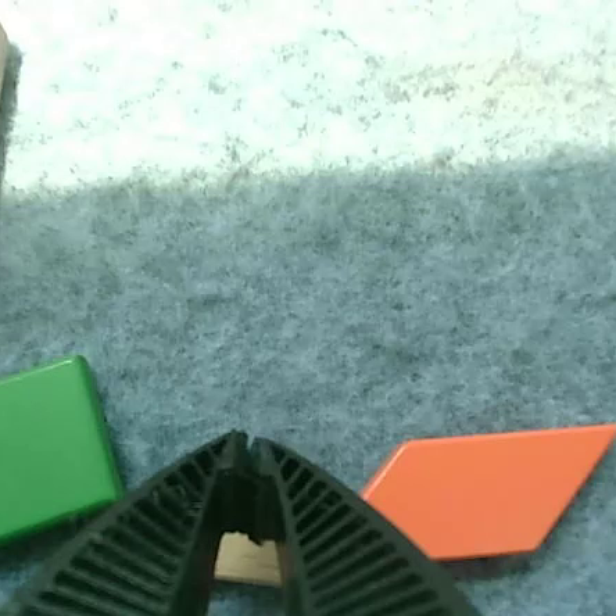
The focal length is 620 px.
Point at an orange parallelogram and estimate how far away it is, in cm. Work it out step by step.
Pixel: (490, 486)
Endpoints: (488, 433), (498, 554)
Size in the image = sqrt((498 - 488)**2 + (554 - 433)**2) = 121 px
Physical size ~ 2.5 cm
Depth = focal length * physical size / size in the image = 620 * 2.5 / 121 = 12.8 cm
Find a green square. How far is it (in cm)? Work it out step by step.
Pixel: (27, 450)
Endpoints: (0, 378), (47, 528)
Size in the image = sqrt((47 - 0)**2 + (528 - 378)**2) = 157 px
Physical size ~ 3.5 cm
Depth = focal length * physical size / size in the image = 620 * 3.5 / 157 = 13.8 cm
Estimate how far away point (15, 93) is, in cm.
17.0
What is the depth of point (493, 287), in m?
0.15
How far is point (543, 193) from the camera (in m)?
0.16
